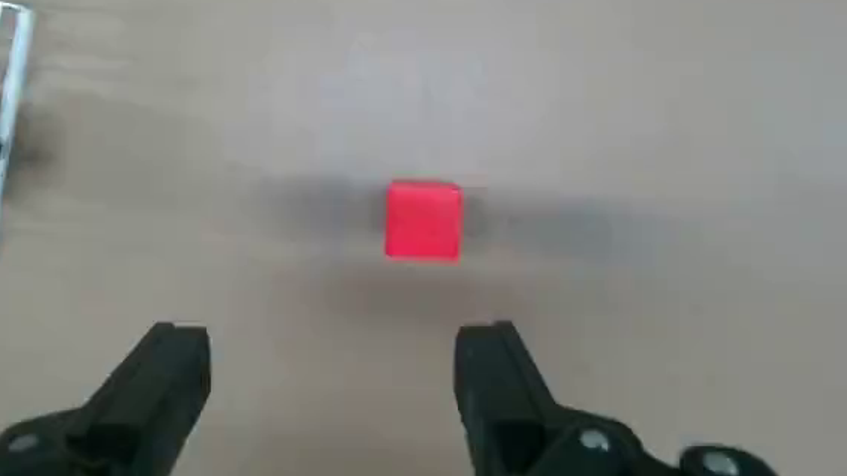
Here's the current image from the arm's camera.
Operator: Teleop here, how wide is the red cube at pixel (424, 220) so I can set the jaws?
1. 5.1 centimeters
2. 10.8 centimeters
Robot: 1
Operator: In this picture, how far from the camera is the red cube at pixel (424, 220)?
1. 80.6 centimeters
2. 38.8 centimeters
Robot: 2
